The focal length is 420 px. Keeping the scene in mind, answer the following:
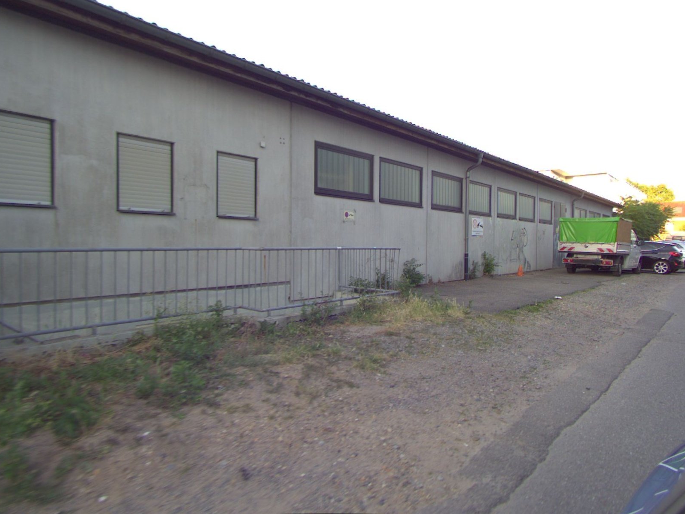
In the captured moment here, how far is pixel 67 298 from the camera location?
5.15 m

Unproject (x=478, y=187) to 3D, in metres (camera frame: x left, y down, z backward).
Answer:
(-4.44, -2.19, -13.97)

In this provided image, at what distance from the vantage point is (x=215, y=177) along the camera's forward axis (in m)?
6.64

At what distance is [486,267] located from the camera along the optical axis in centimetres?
1425

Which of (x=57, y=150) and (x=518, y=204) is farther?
(x=518, y=204)

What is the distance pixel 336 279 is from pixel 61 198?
5.11 metres

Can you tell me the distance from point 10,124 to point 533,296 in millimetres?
9348

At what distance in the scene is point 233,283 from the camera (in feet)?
22.9

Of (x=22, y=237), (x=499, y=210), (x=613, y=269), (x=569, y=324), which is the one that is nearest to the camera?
(x=22, y=237)

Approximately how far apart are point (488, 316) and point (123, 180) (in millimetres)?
5750

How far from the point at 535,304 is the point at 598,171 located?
2421 inches

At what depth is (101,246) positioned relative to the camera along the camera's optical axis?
5466 millimetres

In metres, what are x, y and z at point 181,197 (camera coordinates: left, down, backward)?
(2.39, -0.85, -6.24)

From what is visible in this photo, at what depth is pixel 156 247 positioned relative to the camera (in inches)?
236

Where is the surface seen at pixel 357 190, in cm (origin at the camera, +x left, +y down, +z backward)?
(-31, -138, -923)

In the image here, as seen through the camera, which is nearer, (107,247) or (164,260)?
(107,247)

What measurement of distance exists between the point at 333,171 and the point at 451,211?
189 inches

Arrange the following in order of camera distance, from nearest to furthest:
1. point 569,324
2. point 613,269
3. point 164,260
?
point 164,260
point 569,324
point 613,269

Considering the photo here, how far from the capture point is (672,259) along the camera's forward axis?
63.2 feet

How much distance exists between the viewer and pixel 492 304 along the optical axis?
7.97m

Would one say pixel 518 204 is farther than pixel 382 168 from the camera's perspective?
Yes

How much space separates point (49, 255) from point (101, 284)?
2.25ft

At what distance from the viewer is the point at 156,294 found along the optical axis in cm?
600
